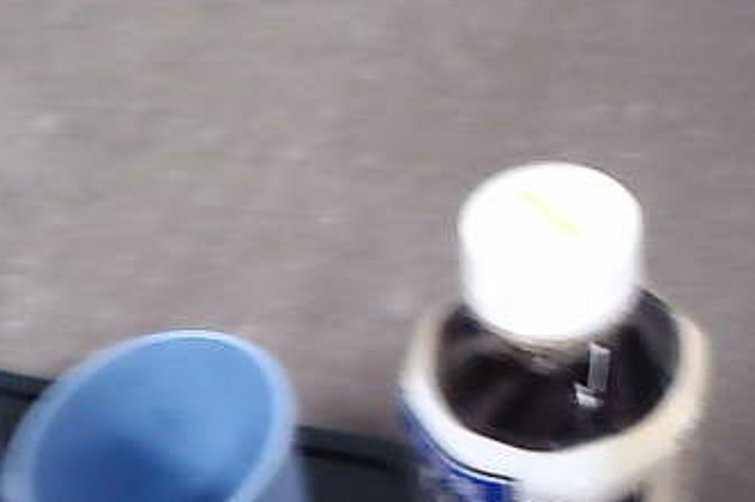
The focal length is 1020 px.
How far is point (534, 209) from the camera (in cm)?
18.5
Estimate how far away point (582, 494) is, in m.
0.20
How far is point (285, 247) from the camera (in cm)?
49.9
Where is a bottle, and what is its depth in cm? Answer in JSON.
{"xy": [554, 390], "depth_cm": 19.1}
